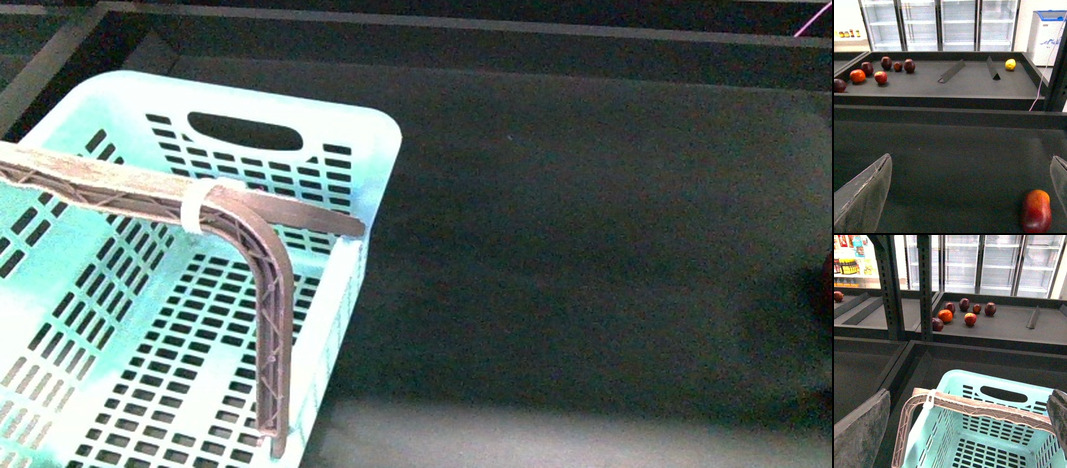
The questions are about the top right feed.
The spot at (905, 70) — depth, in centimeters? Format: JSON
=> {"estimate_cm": 126.3}
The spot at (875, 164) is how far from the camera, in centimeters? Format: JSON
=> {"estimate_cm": 8.8}
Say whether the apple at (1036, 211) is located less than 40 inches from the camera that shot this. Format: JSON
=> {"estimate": true}
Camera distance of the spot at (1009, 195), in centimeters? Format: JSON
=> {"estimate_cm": 52.6}
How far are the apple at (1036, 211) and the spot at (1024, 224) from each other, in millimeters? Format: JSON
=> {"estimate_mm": 42}
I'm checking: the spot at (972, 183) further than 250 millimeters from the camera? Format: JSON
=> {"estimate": true}
